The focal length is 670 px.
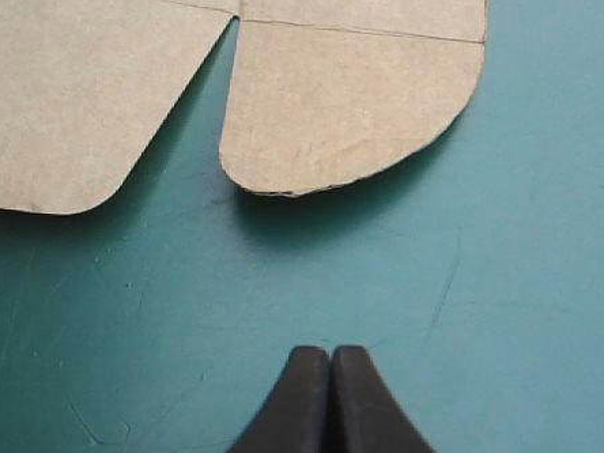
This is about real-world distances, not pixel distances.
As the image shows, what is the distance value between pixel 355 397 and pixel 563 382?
137 millimetres

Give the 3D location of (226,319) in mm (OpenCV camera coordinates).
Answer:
(-25, 30, 220)

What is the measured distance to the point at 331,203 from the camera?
23.4cm

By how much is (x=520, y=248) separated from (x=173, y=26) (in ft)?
0.491

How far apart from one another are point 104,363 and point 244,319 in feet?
0.151

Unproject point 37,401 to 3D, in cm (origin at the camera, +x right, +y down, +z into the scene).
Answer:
(-8.2, 5.4, 21.3)

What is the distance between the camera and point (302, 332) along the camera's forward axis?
0.219 meters

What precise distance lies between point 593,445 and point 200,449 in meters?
0.120

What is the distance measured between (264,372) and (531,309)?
0.289 ft

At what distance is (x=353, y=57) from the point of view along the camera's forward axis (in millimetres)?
242

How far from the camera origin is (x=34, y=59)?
24.7 centimetres

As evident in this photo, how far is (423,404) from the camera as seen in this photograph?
20.7 cm

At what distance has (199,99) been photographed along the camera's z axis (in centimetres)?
24.8

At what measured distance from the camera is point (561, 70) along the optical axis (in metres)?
0.245

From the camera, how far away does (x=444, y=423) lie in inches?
8.07

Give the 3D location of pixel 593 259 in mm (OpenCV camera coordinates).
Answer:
(98, 11, 225)

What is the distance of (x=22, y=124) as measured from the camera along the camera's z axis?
23.7cm

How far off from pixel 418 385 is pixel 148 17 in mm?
166
